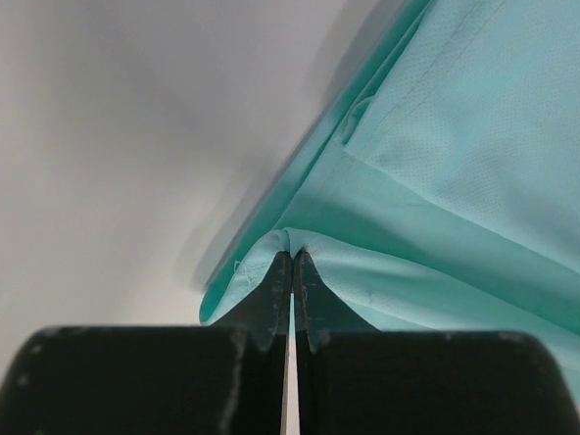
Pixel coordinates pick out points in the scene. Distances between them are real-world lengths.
Please give distance of point [539, 328] from point [483, 17].
18.2 centimetres
How much distance lies between point [331, 280] and point [46, 174], point to point?
12.4 centimetres
quick q: point [483, 17] under 20 centimetres from the cam? Write 1 for yes and 0 for no.
1
Please report the distance between the lens and point [201, 318].
20.4 centimetres
is the camera less than 20 centimetres away from point [310, 159]
Write 1 for yes and 0 for no.
1
What depth does the camera see point [46, 174] at?
14.9 centimetres
